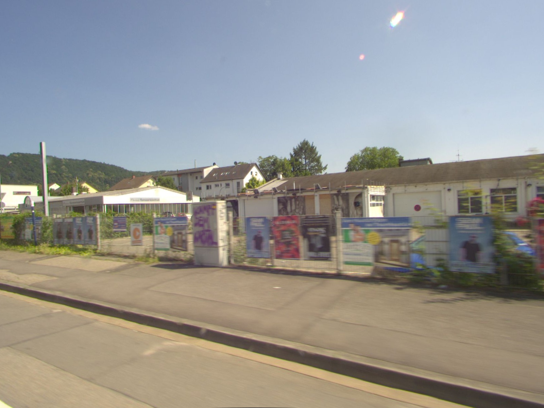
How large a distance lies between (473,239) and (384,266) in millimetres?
1403

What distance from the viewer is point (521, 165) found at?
30.6m

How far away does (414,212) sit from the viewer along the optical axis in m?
30.9

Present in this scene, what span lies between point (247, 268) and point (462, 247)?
159 inches

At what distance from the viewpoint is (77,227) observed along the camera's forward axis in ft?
34.5

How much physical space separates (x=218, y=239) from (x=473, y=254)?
186 inches

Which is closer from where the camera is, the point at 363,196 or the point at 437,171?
the point at 363,196

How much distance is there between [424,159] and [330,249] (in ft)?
191

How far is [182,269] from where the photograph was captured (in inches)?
284

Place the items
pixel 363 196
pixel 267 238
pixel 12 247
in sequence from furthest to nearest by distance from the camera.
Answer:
pixel 363 196
pixel 12 247
pixel 267 238

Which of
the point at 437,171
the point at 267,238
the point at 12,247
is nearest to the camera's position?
the point at 267,238

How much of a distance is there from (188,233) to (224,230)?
1.29 m

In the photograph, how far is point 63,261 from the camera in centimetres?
868

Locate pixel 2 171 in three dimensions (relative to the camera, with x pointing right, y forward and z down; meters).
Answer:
(-26.25, 31.14, -3.08)

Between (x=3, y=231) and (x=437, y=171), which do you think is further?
(x=437, y=171)

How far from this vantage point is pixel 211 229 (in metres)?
7.34

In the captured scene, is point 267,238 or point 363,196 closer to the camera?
point 267,238

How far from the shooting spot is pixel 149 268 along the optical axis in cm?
740

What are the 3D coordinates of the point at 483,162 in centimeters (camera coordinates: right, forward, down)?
(2075, 3422, -388)

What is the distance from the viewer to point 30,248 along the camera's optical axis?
1092 cm

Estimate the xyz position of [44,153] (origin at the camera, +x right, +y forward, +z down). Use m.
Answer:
(-16.45, 23.29, -3.52)

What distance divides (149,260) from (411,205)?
27.8 m

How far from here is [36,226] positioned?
1150 cm
